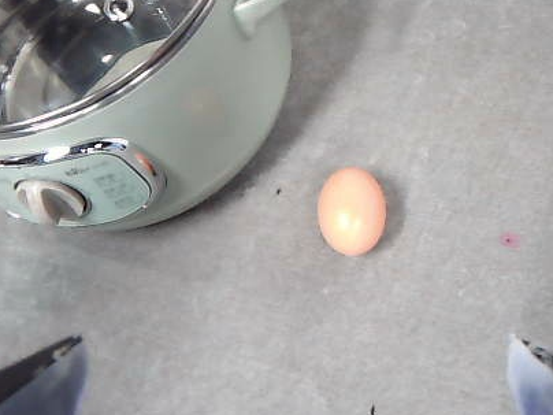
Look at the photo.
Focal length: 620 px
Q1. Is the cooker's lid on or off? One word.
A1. On

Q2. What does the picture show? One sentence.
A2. A brown egg lies on a grey surface near a pale green electric cooker with a glass lid.

Q3. Which way, and how far, should the hand shift sideways to be centered on the pot at <212, 84>? (in centimeters)
A3. left: 5.6 cm

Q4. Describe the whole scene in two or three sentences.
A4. A pale green electric pot with a clear lid and a control knob sits at the upper left on a mottled grey surface. A single light brown egg rests to its right, and there is a small pinkish-red mark further right. The tips of what look like gripper fingers show at the lower left and lower right edges.

Q5. Identify whether the end effector should move up or down in the wrist image to point at the pot at <212, 84>.
A5. up

Q6. Distance the end effector must still advance to draw level with the pot at <212, 84>? (in centimeters)
A6. approx. 24.6 cm

